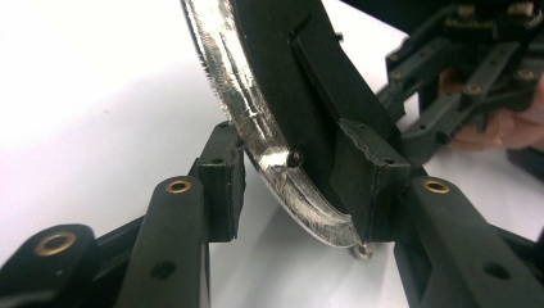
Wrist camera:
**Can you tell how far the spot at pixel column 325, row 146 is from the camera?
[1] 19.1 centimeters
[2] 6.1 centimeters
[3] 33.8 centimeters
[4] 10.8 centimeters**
4

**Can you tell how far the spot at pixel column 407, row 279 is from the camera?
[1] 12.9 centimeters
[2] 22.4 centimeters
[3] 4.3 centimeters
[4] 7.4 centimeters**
4

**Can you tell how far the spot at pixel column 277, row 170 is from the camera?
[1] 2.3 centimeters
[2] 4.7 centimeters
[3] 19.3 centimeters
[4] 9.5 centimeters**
4

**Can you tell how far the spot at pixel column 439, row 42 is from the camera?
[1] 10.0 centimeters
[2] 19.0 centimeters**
2

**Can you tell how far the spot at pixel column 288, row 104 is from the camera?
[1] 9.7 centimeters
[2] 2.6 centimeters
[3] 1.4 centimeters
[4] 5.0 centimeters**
1

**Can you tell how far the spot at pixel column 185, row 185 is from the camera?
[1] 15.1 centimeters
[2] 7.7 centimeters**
2

